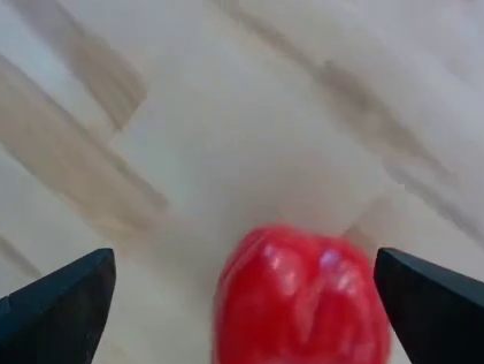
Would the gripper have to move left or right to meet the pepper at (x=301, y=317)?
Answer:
right
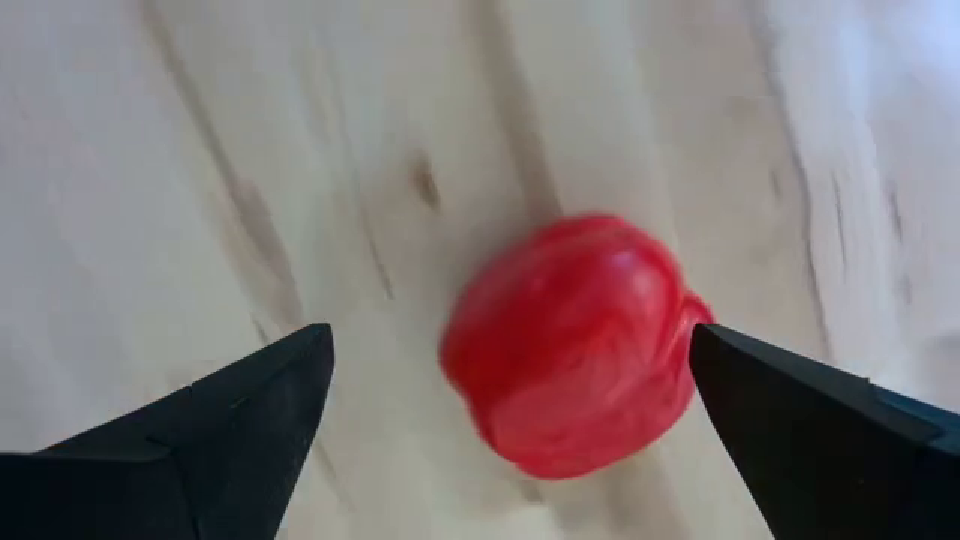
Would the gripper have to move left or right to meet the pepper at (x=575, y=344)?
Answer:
right
